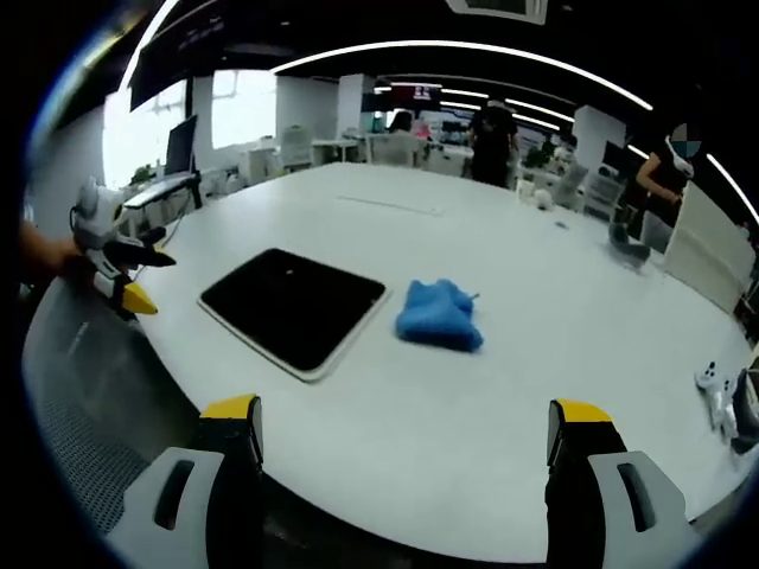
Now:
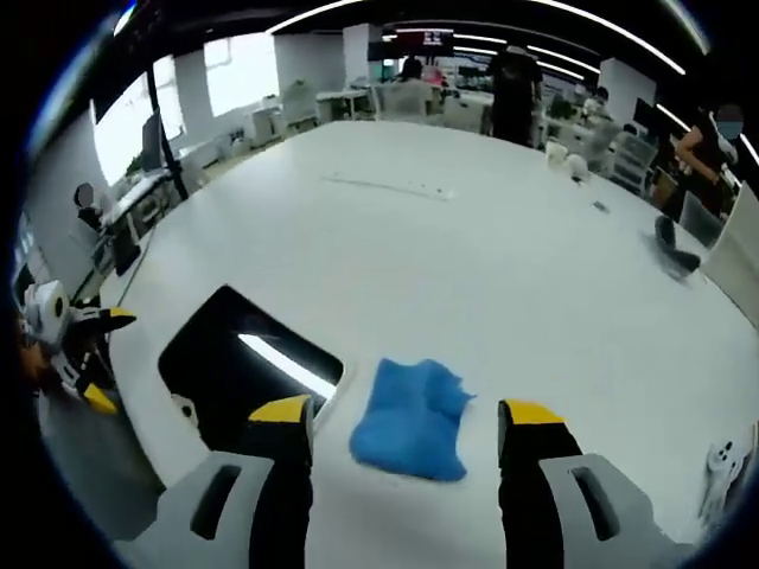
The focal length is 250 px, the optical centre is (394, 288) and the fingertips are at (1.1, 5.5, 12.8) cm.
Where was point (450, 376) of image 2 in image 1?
[459, 291]
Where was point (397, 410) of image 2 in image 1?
[427, 305]
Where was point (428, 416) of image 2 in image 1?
[451, 305]
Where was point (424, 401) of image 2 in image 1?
[447, 296]
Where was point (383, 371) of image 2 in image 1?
[414, 286]
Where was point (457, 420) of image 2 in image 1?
[469, 314]
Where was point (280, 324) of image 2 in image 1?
[328, 267]
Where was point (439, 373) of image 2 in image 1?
[453, 287]
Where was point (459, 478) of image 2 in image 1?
[481, 342]
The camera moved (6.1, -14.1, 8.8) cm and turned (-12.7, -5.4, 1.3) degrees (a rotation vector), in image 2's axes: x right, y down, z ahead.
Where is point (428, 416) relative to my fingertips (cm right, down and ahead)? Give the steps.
Match in image 1: (451, 305)
Lens distortion: too large to triangulate
Estimated depth ≈ 16.5 cm
Right of the camera ≈ 2.5 cm
Down from the camera ≈ 9.4 cm
Offset = (right, down, depth) - fingertips = (2.5, 9.4, 16.5) - (1.1, 5.5, 12.8) = (1.4, 3.9, 3.7) cm
Would the fingertips close on that exact spot? no
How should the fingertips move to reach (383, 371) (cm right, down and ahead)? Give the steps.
Match in image 1: (414, 286)
Lens distortion: small
Without the rotation = (414, 286) rotated by (12.7, 5.4, -1.3) degrees = (438, 228)
Parallax in y = 228 - 371 = -143 px
Pixels from centre = 228 - 288 = -60 px
Depth = (focal length × move down - pixels from centre × move ahead) / parallax = (250 × (-14.1) - (-60) × 8.8) / (-143) = (-3525 - (-528)) / (-143) = -2997 / (-143) = 21.0 cm
Right of the camera ≈ -1.0 cm
Down from the camera ≈ 7.2 cm
Offset = (right, down, depth) - fingertips = (-1.0, 7.2, 21.0) - (1.1, 5.5, 12.8) = (-2.1, 1.7, 8.2) cm
Would the fingertips close on that exact spot? no
